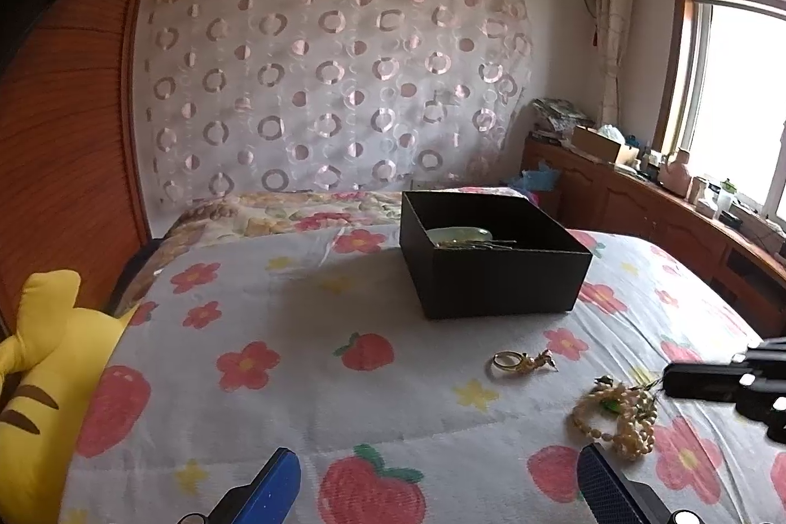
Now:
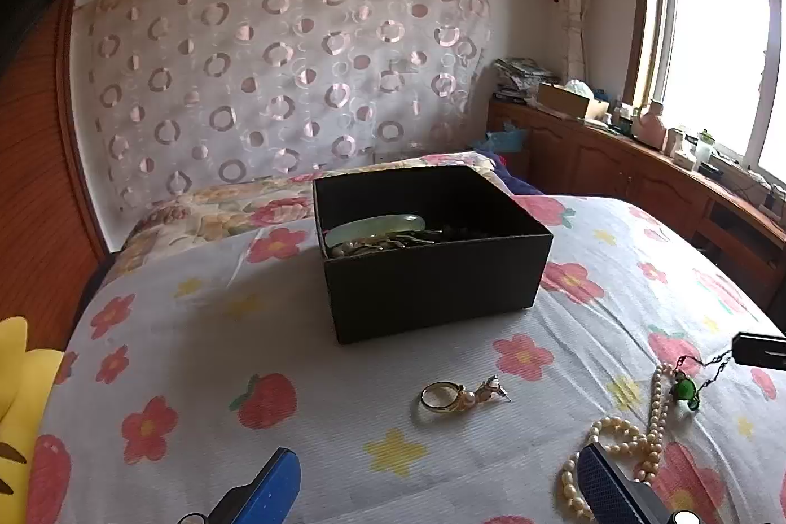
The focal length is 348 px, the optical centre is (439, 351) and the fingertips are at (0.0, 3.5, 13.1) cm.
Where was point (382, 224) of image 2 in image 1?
[463, 233]
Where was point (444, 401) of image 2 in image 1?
[511, 363]
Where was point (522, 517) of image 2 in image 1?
[569, 448]
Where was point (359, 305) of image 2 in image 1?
[451, 288]
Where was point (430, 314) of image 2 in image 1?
[498, 304]
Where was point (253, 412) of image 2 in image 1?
[356, 358]
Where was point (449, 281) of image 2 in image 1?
[517, 279]
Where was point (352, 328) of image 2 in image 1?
[441, 307]
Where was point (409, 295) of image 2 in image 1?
[488, 286]
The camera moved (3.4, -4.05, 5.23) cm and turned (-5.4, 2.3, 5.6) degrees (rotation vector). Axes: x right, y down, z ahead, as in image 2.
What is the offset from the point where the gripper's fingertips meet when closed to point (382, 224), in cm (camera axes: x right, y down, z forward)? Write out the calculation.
Same point in image 1: (463, 233)
Lens distortion: too large to triangulate
Estimated depth ≈ 20.2 cm
Right of the camera ≈ -3.5 cm
Down from the camera ≈ -7.8 cm
Offset = (right, down, depth) - fingertips = (-3.5, -7.8, 20.2) - (0.0, 3.5, 13.1) = (-3.5, -11.3, 7.1) cm
Between the fingers? no
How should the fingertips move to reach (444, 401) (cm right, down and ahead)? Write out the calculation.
Same point in image 1: (511, 363)
Lens distortion: small
With the camera's turn undone = (511, 363) rotated by (5.4, -2.3, -5.6) degrees = (496, 324)
Disparity in y = 324 - 401 = -77 px
Pixels from centre = 324 - 351 = -27 px
Depth = (focal length · move down - pixels from centre · move ahead) / disparity = (348 · (-4.05) - (-27) · 5.23) / (-77) = (-1409.4 - (-141.21)) / (-77) = -1268.19 / (-77) = 16.5 cm
Right of the camera = (x - centre x) · depth / focal length = (444 - 439) · 16.5 / 348 = 0.2 cm
Down from the camera = (y - centre y) · depth / focal length = (401 - 351) · 16.5 / 348 = 2.4 cm
Offset = (right, down, depth) - fingertips = (0.2, 2.4, 16.5) - (0.0, 3.5, 13.1) = (0.2, -1.1, 3.4) cm
Between the fingers? no
